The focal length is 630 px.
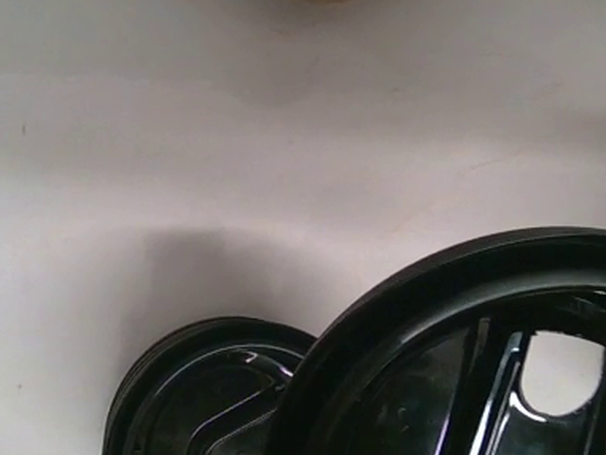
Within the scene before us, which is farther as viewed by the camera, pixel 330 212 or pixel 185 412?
pixel 330 212

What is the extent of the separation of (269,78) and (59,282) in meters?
0.11

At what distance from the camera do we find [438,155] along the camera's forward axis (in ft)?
0.87

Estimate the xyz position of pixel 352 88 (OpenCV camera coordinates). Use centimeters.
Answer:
(2.0, -5.6, 25.8)

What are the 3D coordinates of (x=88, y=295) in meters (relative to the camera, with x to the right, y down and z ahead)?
(-0.083, 0.026, 0.236)

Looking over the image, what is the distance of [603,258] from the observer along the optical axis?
0.285ft

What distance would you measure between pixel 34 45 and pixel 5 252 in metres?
0.08

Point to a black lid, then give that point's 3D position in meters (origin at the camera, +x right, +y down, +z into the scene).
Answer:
(466, 400), at (0.028, 0.029, 0.105)

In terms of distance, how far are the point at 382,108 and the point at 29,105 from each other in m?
0.14

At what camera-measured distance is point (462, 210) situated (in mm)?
265

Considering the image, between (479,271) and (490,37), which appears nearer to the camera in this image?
(479,271)

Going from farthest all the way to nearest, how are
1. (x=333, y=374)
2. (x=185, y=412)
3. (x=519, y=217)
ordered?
(x=519, y=217)
(x=185, y=412)
(x=333, y=374)

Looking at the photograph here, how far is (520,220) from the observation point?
0.27 metres

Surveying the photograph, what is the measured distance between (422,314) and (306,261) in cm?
16.7

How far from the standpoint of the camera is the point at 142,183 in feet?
0.79

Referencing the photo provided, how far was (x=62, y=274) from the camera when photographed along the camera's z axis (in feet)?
0.77

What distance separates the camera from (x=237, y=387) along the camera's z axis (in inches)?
7.62

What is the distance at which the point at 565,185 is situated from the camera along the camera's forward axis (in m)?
0.27
